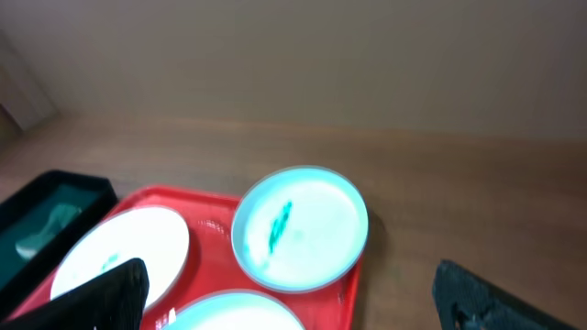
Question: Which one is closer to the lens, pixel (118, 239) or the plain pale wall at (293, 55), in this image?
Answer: pixel (118, 239)

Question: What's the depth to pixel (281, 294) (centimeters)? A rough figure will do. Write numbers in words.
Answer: thirty-five centimetres

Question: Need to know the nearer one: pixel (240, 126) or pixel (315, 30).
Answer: pixel (315, 30)

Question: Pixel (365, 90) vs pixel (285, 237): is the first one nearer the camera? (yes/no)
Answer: no

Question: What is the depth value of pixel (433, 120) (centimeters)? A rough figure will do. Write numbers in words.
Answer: fifty-four centimetres

